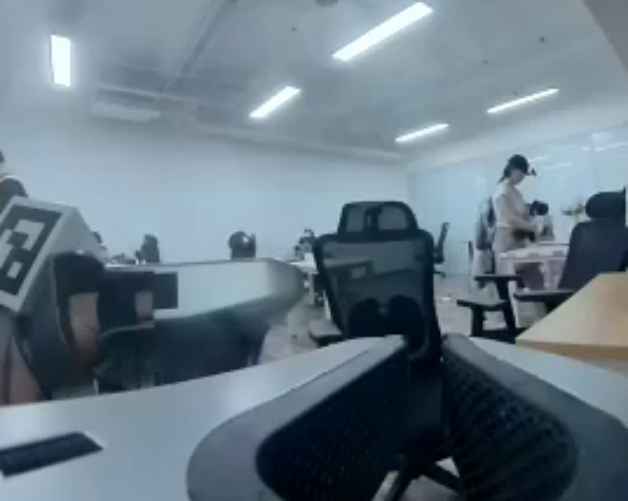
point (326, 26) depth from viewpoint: 12.7 feet
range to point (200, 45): 13.0 feet
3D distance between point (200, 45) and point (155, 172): 7.5 feet
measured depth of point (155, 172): 18.4 feet
